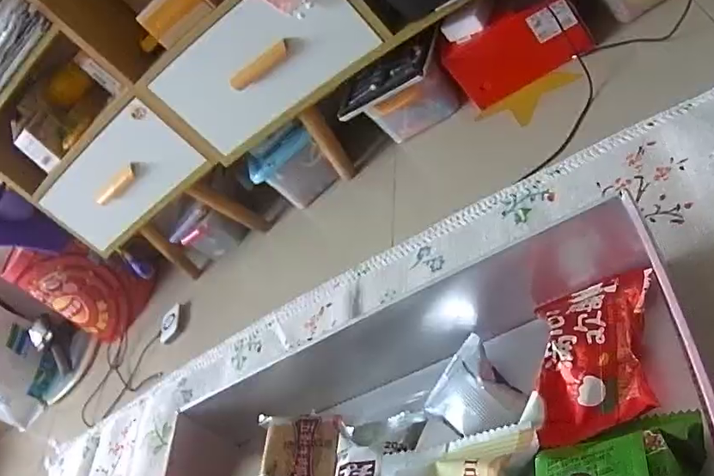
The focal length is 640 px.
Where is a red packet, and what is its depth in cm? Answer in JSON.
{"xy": [593, 386], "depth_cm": 20.4}
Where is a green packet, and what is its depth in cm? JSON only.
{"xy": [649, 460], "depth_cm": 16.4}
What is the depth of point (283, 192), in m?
1.15
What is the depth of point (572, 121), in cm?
85.3
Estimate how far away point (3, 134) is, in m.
1.00
